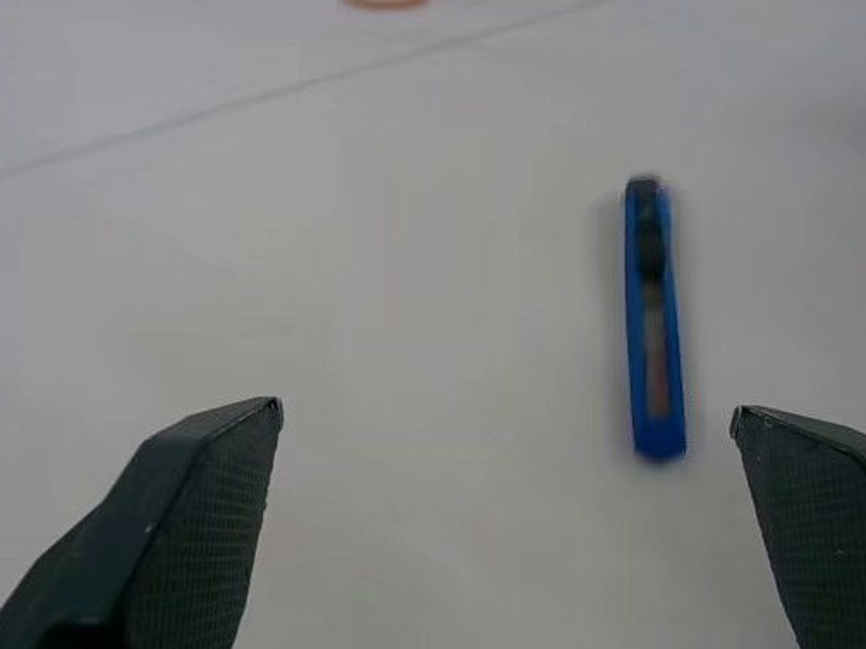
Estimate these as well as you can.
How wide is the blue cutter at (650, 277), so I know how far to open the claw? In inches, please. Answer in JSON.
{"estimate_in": 0.6}
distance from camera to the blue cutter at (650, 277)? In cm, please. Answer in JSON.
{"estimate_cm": 21.4}
